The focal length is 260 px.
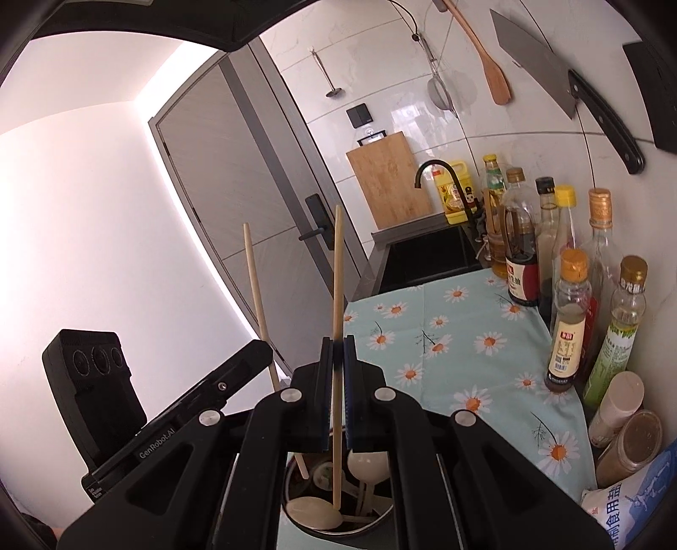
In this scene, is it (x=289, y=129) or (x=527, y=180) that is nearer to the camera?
(x=527, y=180)

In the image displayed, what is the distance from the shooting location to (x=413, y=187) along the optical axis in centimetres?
98.3

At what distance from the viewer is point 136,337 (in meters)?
1.03

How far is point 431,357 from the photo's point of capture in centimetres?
43.6

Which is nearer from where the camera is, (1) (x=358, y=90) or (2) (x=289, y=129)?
(1) (x=358, y=90)

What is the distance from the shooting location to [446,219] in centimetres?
99.3

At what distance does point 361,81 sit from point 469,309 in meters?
0.94

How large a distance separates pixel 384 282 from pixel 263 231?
0.81 meters

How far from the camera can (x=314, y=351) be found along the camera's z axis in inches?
66.55

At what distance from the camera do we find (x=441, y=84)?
64.9 centimetres

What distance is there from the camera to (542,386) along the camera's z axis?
0.26m

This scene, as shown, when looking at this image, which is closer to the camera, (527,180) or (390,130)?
(527,180)

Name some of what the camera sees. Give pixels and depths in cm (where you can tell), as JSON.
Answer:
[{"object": "daisy-print cloth", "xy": [456, 338], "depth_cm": 44.4}, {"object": "black sink", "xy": [427, 254]}, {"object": "holder", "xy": [334, 535]}, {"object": "faucet", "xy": [461, 189], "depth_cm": 80.6}, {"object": "cutting board", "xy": [386, 177], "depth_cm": 99.6}]

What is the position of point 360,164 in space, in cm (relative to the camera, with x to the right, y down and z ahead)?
(10.1, -48.1, 99.8)

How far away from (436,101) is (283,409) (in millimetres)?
1020

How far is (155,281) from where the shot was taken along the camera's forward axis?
1.19 m

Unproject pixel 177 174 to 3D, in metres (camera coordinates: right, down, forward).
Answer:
(-0.971, -0.658, 1.286)

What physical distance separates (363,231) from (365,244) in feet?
0.21
